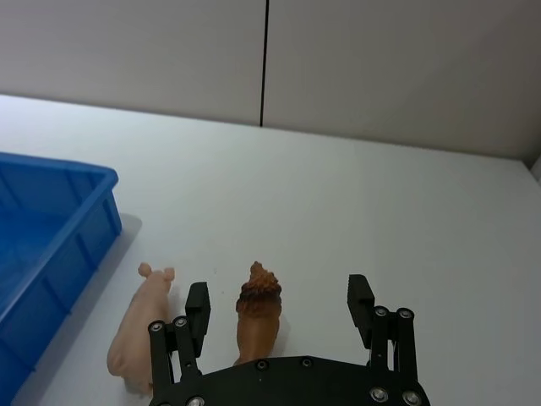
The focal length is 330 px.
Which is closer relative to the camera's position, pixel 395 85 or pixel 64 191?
pixel 64 191

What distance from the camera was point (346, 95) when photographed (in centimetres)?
50.5

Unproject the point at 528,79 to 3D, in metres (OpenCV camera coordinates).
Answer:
(0.355, -0.168, 0.450)

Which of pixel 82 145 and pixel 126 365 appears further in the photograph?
pixel 82 145

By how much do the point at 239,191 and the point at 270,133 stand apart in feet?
0.50

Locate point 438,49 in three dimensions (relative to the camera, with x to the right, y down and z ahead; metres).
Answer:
(0.228, -0.207, 0.443)

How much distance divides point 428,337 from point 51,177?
0.39m

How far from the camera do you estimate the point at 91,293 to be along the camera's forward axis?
0.31 metres

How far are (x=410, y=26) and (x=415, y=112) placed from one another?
0.12 metres

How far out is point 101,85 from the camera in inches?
21.85

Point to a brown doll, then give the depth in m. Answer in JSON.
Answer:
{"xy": [257, 313], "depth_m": 0.238}

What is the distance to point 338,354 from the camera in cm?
27.9

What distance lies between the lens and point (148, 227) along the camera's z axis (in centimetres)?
37.4

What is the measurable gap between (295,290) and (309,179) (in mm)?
181

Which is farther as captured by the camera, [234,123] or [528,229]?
[234,123]

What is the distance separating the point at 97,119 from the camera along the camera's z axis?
0.54 metres

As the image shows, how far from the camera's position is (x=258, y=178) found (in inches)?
17.75

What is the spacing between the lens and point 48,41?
0.52 meters
